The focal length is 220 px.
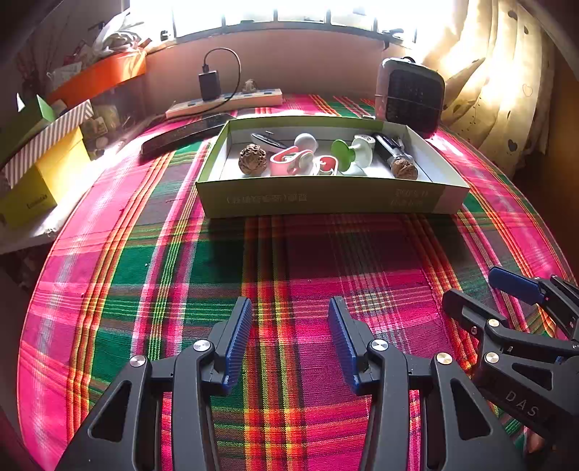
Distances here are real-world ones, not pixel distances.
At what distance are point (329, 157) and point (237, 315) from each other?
170 millimetres

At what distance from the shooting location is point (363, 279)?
13.9 cm

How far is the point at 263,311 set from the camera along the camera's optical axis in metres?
0.126

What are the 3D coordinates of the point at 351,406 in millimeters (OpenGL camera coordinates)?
(32, -82, -90)

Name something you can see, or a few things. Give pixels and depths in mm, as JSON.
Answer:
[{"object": "green-and-white spool", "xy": [349, 152], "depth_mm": 192}, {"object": "white ball", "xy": [306, 141], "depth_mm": 218}, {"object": "shallow green-and-white cardboard box", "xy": [318, 199], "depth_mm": 163}, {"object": "small dark heater", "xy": [410, 96], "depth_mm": 250}, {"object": "power strip", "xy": [230, 105], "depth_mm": 381}, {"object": "pink clip", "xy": [289, 162], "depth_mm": 195}]

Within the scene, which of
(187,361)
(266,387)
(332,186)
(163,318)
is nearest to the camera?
(187,361)

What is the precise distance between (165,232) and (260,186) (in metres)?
0.091

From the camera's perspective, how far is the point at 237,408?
9.0 cm

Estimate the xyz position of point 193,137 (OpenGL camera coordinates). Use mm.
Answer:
(-142, 159, -280)

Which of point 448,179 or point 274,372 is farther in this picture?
point 448,179

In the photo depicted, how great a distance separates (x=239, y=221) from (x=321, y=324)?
10.0 centimetres

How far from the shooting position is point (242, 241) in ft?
0.526

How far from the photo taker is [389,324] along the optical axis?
11.8 centimetres

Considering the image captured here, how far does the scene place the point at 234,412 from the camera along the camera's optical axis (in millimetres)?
88

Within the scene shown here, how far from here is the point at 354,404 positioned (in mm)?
90

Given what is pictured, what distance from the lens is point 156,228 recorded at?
170mm

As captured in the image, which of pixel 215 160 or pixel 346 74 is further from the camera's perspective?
pixel 346 74

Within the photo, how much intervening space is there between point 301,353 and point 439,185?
0.548 feet
